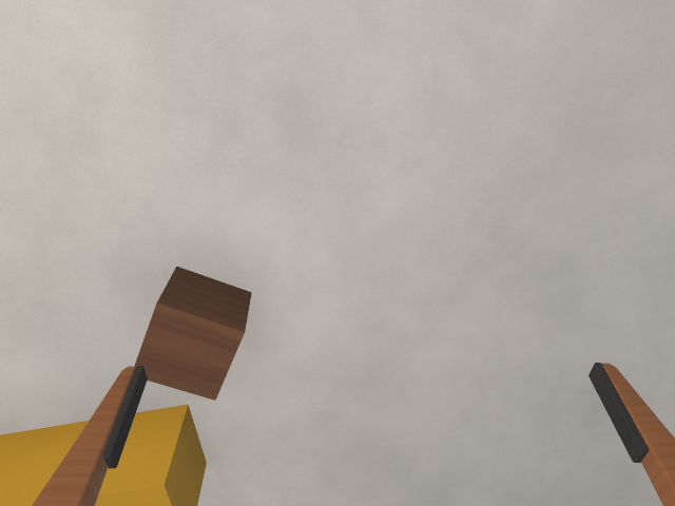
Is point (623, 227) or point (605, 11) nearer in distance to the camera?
point (605, 11)

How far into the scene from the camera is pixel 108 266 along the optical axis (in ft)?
0.790

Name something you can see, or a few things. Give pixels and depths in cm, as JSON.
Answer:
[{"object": "block", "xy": [141, 472], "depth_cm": 23.2}, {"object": "cube", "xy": [194, 333], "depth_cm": 21.5}]

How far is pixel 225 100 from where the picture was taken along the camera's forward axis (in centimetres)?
21.7

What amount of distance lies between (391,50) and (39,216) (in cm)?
17.5

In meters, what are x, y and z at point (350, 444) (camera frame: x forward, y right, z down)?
(0.294, 0.008, 0.112)

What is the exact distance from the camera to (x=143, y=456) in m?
0.241

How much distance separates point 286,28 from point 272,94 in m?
0.027

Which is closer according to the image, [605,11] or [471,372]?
[605,11]

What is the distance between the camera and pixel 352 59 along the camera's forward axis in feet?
0.704

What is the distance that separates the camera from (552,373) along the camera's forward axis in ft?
0.940

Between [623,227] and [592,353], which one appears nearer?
[623,227]

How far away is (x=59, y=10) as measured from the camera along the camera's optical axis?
0.199 m

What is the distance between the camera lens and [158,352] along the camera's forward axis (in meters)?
0.217

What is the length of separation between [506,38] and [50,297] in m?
0.244

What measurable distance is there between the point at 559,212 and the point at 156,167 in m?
0.194

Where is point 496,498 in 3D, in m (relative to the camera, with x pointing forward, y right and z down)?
(0.320, 0.101, 0.157)

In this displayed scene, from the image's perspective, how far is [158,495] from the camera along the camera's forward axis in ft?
0.740
